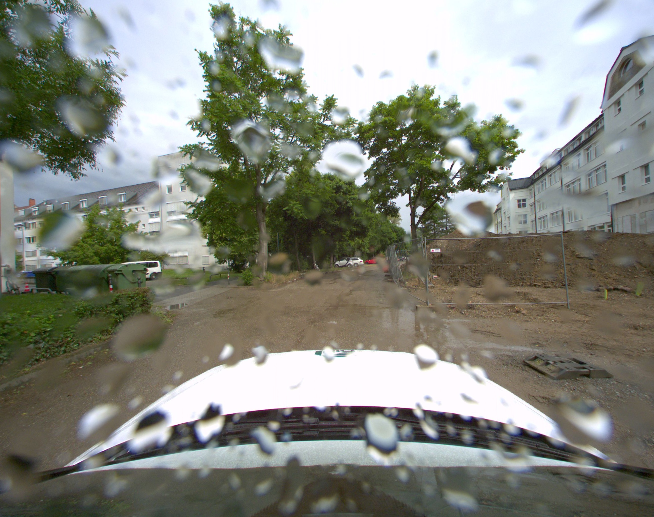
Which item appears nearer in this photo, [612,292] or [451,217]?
[612,292]

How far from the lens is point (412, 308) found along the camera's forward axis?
6.94m

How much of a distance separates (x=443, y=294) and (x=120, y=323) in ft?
30.4

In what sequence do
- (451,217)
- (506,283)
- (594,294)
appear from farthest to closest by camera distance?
(451,217) → (506,283) → (594,294)

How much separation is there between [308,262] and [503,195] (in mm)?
69294

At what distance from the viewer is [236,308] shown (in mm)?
7884

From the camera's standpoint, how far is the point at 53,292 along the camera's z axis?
1147cm

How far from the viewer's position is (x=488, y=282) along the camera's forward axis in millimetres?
11113

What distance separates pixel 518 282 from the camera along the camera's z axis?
10.0 m

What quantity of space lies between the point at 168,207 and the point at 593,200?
6739 cm

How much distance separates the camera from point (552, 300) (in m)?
7.15

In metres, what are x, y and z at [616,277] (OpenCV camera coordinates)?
(9.99, 0.72, 8.59)

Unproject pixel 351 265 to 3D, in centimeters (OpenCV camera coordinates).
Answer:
(287, 116, 3521)

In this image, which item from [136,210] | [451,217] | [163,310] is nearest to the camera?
[163,310]

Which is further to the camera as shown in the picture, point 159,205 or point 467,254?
point 159,205

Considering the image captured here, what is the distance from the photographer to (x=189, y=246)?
133 ft

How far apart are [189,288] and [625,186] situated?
39961 millimetres

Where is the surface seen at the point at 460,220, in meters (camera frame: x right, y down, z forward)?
(36.44, -10.13, 69.09)

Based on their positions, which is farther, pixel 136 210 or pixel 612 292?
pixel 136 210

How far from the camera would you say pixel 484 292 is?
8.59 m

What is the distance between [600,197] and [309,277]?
44.7 m

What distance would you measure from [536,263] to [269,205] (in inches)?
585

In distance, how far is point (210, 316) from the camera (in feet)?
21.7
